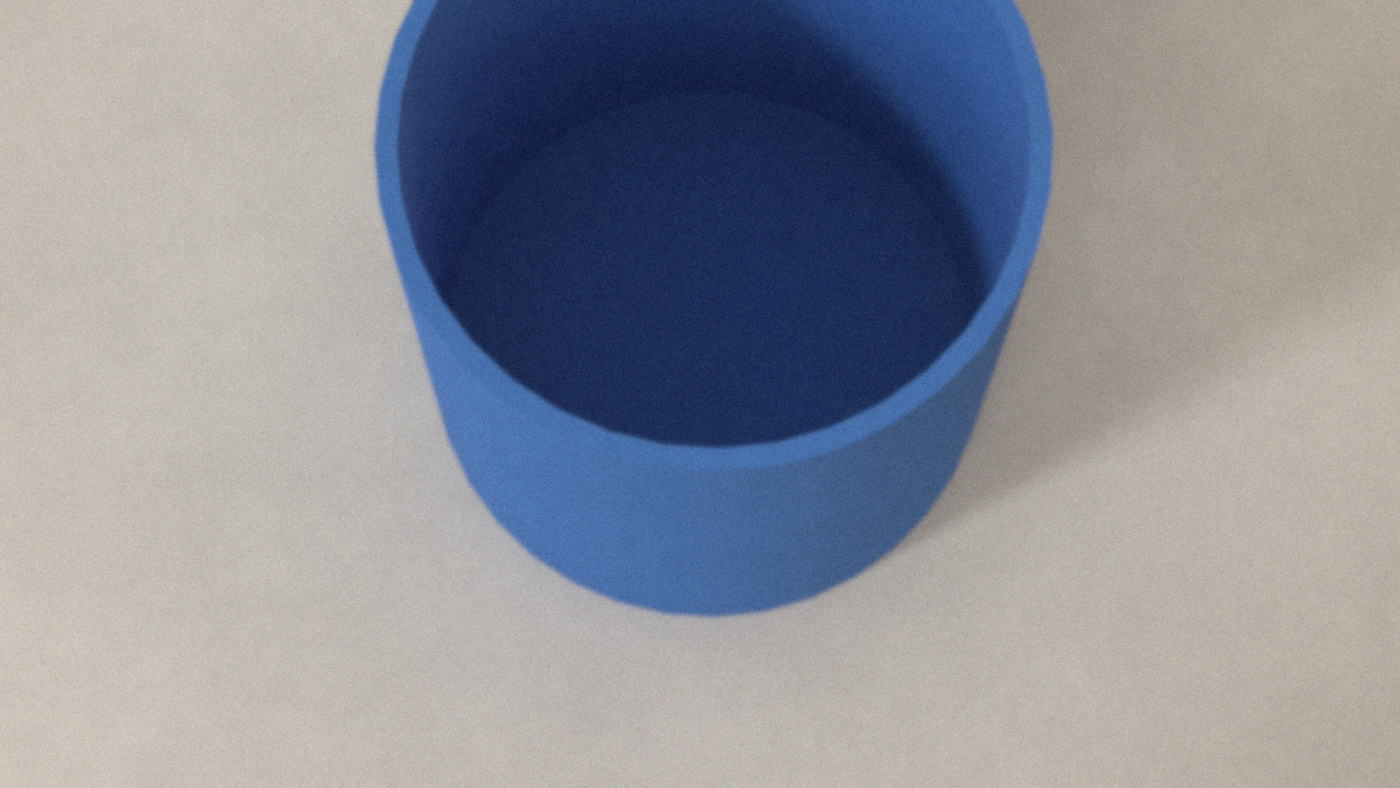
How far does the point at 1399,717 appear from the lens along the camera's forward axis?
511 millimetres

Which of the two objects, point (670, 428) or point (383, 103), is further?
point (670, 428)

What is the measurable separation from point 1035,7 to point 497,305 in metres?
0.10

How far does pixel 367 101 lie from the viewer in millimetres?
536

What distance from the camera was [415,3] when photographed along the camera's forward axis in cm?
43.3

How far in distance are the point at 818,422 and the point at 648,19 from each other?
71 mm

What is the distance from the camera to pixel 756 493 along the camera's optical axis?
0.43 metres

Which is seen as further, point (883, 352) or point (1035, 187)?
point (883, 352)

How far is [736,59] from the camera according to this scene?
0.52m

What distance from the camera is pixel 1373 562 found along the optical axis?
517 millimetres

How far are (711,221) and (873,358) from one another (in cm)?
3.5

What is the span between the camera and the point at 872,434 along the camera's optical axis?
42.0 centimetres

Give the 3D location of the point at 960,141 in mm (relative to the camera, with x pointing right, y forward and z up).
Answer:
(39, 486, 38)

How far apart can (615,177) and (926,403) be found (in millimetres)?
120

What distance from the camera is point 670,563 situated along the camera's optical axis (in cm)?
47.6

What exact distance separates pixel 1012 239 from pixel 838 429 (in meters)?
0.04

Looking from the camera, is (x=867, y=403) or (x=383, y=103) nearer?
(x=383, y=103)

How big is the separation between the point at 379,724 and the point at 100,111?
0.11 meters

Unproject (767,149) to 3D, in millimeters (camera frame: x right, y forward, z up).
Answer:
(11, 530, 40)

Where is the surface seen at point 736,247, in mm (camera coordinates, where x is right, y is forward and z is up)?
(6, 526, 24)

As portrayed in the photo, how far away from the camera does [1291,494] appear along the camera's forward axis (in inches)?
20.48
